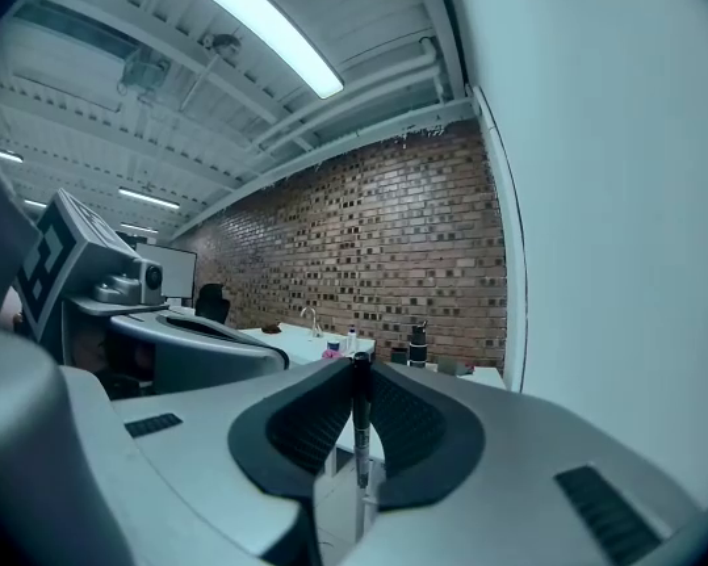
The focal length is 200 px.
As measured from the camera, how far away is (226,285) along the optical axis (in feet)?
8.74

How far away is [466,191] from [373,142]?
0.95 metres

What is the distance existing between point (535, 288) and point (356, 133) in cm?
167.5

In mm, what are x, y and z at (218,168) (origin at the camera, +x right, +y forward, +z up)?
(-2170, 2534, 1741)

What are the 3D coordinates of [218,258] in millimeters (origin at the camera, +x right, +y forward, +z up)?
(-2201, 2912, 367)

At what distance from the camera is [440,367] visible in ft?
2.51

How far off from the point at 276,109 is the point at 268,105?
0.308 ft

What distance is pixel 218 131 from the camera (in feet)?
5.21

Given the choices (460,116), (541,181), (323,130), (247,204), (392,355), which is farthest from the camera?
(247,204)

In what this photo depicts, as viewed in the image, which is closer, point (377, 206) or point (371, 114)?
point (377, 206)

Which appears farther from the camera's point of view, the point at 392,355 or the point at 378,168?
the point at 378,168

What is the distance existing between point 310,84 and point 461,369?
1.94m

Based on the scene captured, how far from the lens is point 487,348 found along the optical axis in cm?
100.7

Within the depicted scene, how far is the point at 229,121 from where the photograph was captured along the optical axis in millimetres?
1601

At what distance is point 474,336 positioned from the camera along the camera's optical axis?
3.457ft

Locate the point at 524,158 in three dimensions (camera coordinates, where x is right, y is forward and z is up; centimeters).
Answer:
(58.0, 46.2, 41.7)

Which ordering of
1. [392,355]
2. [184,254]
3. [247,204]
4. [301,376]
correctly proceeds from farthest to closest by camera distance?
[184,254]
[247,204]
[392,355]
[301,376]

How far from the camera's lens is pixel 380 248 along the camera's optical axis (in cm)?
141.4

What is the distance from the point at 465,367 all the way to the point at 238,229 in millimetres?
3061

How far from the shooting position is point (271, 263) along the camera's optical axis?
209.5 centimetres

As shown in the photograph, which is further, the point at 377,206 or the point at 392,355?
the point at 377,206

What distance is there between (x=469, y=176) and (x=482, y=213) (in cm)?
28.2

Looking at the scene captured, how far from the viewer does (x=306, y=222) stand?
1.84 meters
